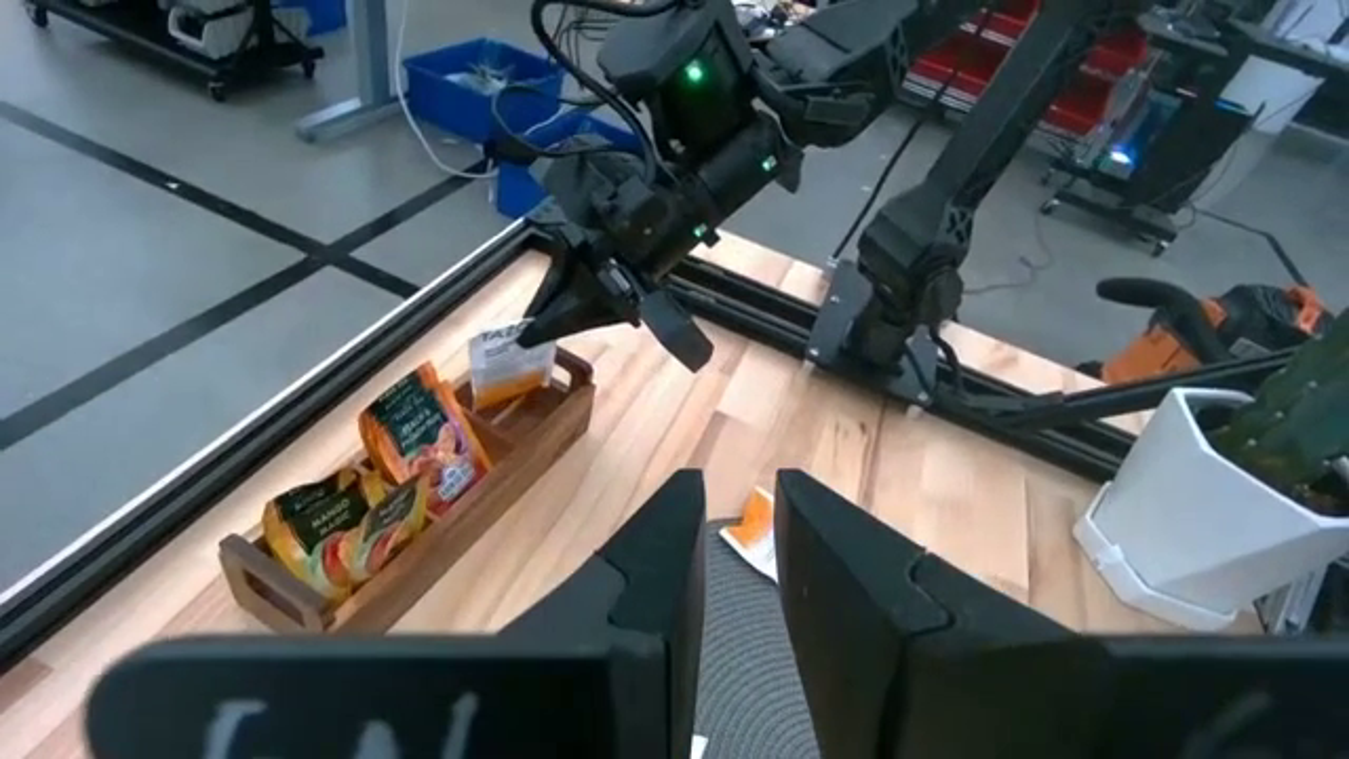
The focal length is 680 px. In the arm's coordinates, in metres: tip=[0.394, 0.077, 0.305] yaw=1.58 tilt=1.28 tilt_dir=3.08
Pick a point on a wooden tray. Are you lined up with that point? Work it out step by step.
Wooden tray: at (532, 431)
Going straight down, the gripper lands: below the image
Error right in the image: about -0.056 m
Error up in the image: about 0.272 m
Image right, in the arm's axes = (cos(yaw), sin(yaw)) = (cos(1.58), sin(1.58)) = (-0.009, 1.000)
Image up, in the arm's axes = (-sin(yaw), cos(yaw)) = (-1.000, -0.009)
Move = error right * image right + error up * image up = -0.056 * (-0.009, 1.000) + 0.272 * (-1.000, -0.009) = (-0.271, -0.058) m
Target = tip + move = (0.394, 0.077) + (-0.271, -0.058) = (0.123, 0.019) m
Distance to move = sqrt((-0.271)^2 + (-0.058)^2) = 0.277 m
Lined up (within 0.02 m)? 0.277 >= 0.02, so no
